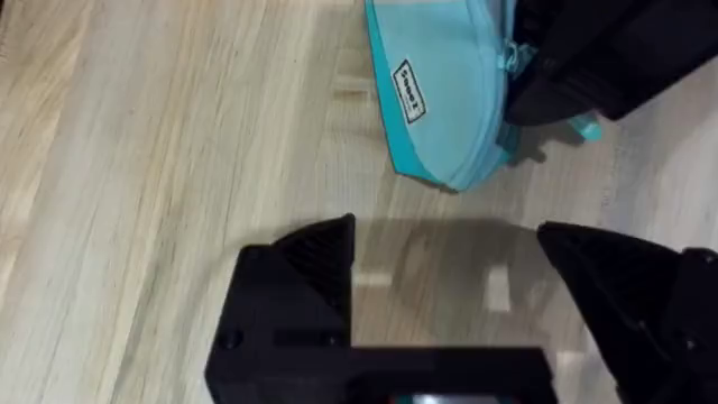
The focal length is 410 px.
Find the depth of the surface at (638,231).
1. 99.9 centimetres
2. 50.2 centimetres
3. 25.3 centimetres
4. 198.8 centimetres
=> 3. 25.3 centimetres
Find the depth of the small white label seen at (408,91).
1. 10.7 centimetres
2. 23.0 centimetres
=> 2. 23.0 centimetres
Find the depth of the surface at (660,129).
1. 25.8 centimetres
2. 116.9 centimetres
3. 54.9 centimetres
4. 12.1 centimetres
=> 1. 25.8 centimetres
Find the depth of the surface at (336,331).
1. 21.4 centimetres
2. 12.7 centimetres
3. 7.5 centimetres
=> 2. 12.7 centimetres
Find the depth of the surface at (210,244).
1. 54.5 centimetres
2. 26.9 centimetres
3. 6.5 centimetres
4. 13.2 centimetres
=> 2. 26.9 centimetres
Find the depth of the surface at (336,30).
1. 13.8 centimetres
2. 27.8 centimetres
=> 2. 27.8 centimetres
